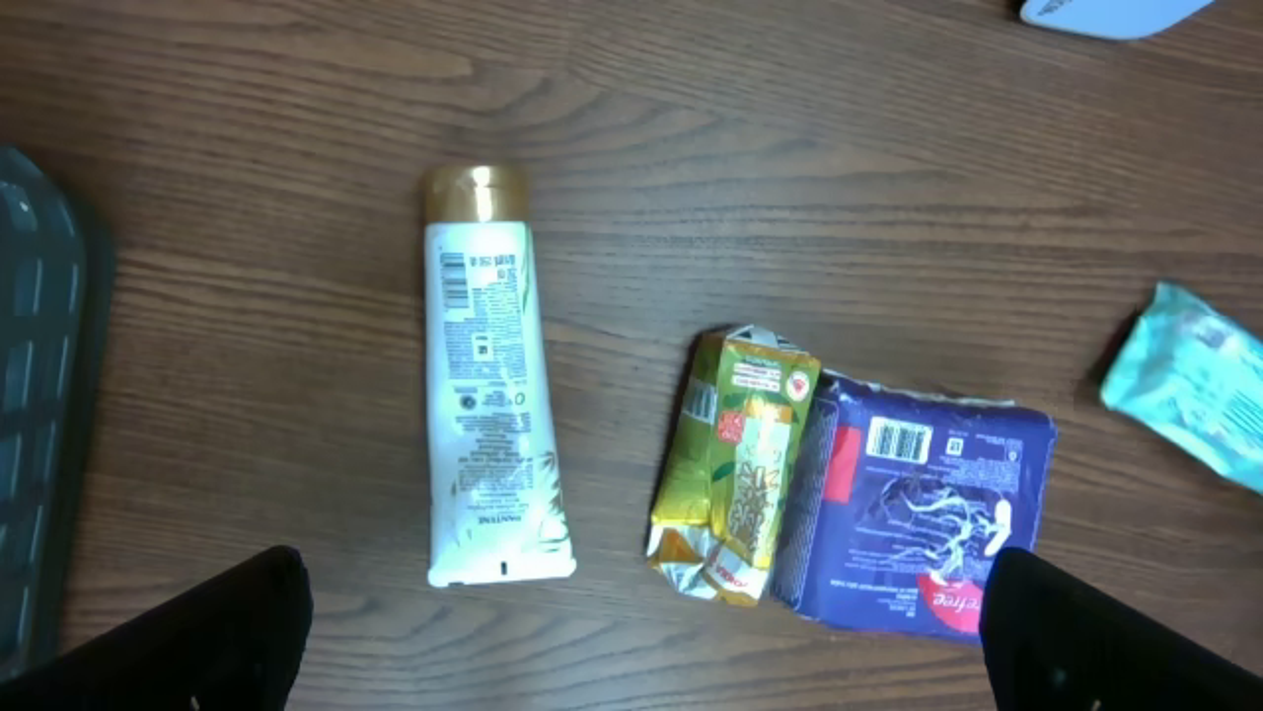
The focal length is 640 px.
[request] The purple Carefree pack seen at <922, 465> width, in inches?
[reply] 5.2 inches.
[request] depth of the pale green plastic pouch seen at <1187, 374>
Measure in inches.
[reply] 14.7 inches.
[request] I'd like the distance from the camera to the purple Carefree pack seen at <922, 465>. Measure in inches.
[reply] 12.4 inches.
